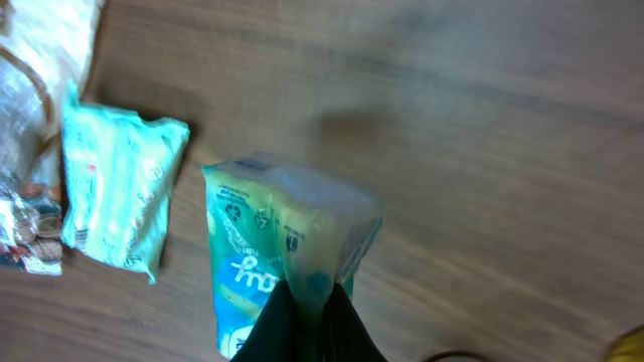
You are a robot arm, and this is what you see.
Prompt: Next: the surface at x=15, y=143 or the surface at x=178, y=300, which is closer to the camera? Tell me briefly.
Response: The surface at x=15, y=143 is nearer the lens.

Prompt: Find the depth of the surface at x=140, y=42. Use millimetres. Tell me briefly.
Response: The camera is 206mm from the surface at x=140, y=42.

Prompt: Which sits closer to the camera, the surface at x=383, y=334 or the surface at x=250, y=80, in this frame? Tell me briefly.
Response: The surface at x=250, y=80.

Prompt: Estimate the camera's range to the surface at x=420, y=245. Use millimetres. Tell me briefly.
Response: Close to 211mm.

